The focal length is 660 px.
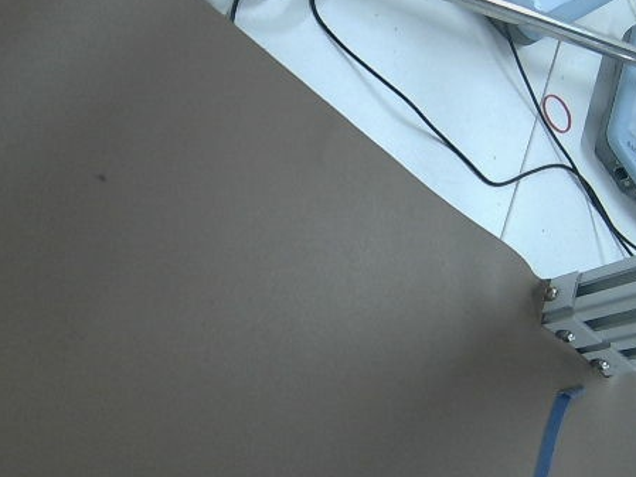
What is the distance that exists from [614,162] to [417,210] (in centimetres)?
39.6

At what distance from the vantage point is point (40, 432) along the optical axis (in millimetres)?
239

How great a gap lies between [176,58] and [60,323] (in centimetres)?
14.0

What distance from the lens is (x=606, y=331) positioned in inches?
14.93

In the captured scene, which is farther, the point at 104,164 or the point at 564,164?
the point at 564,164

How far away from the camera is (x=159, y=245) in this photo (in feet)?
0.940

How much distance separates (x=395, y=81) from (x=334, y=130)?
0.713 ft

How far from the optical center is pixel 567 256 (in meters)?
0.608

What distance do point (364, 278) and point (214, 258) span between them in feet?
0.273

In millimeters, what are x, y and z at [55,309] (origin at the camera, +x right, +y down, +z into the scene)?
(-102, 28, 256)

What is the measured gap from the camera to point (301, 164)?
0.341 meters

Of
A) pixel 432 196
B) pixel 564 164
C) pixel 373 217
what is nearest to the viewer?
pixel 373 217

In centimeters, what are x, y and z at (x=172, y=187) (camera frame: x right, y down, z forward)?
(-6.6, -2.3, 29.8)

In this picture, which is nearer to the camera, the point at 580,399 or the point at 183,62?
the point at 183,62

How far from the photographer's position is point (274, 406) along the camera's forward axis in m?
0.290

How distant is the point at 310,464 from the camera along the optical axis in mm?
291

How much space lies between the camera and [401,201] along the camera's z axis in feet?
1.216

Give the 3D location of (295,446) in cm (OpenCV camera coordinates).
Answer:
(-1.0, 9.2, 29.0)

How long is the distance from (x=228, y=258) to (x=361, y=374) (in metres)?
0.087

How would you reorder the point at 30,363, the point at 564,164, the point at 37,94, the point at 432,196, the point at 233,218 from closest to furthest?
the point at 30,363 < the point at 37,94 < the point at 233,218 < the point at 432,196 < the point at 564,164

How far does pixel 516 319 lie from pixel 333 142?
151 mm

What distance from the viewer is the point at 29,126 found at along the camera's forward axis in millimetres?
272

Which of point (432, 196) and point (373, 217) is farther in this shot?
point (432, 196)
